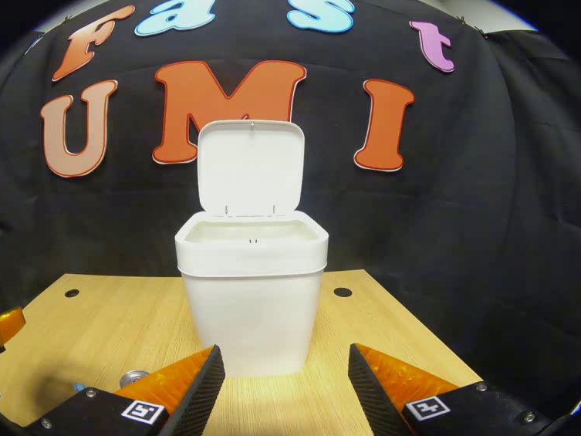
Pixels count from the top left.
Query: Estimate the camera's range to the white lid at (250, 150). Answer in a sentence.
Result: The camera is separated from the white lid at (250, 150) by 39 cm.
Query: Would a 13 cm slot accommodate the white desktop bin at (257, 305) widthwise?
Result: nope
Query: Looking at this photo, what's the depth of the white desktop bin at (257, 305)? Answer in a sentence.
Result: Measured from the camera, the white desktop bin at (257, 305) is 30 cm away.
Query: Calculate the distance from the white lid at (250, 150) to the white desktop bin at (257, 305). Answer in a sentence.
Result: The 3D distance between the white lid at (250, 150) and the white desktop bin at (257, 305) comes to 29 cm.
